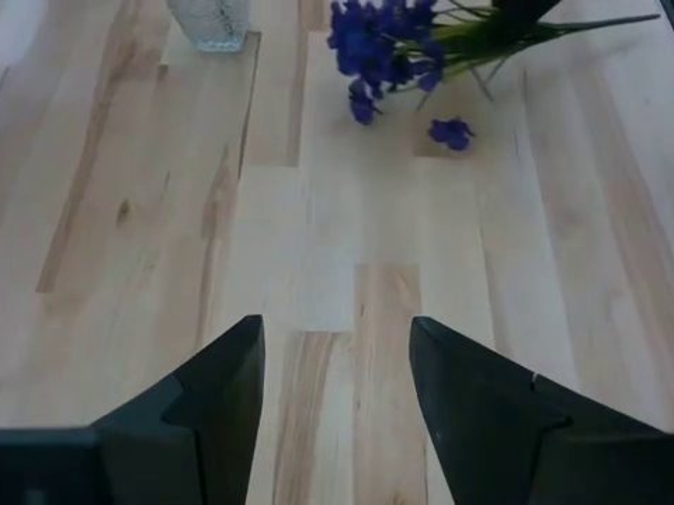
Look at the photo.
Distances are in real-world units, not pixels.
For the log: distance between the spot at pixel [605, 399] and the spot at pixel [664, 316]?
7.1 cm
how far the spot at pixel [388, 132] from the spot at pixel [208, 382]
32.2 cm
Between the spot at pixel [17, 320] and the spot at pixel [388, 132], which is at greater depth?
the spot at pixel [388, 132]
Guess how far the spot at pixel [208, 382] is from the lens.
7.0 cm
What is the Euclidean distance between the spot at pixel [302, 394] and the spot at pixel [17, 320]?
20.0 cm
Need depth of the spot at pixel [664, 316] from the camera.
30.4 cm
